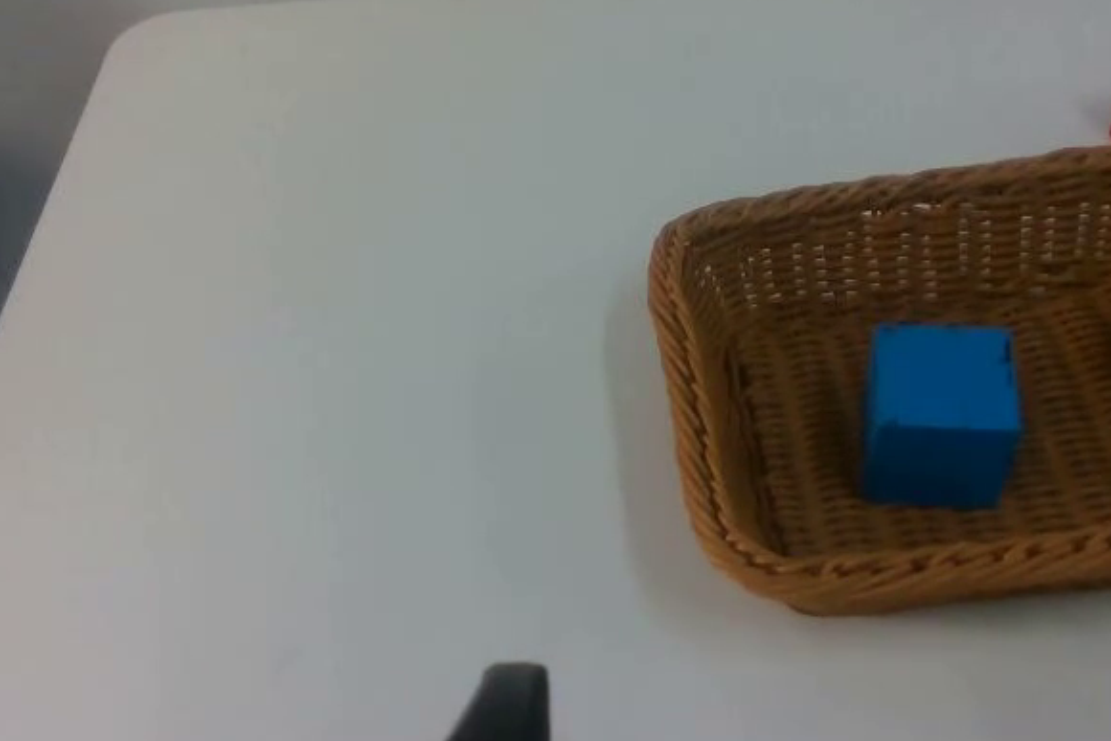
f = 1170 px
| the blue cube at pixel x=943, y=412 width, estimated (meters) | 0.05 |
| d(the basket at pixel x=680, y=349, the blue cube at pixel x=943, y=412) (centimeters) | 10 |
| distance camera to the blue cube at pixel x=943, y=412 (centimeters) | 42 |
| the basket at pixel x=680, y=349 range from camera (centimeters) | 45 |
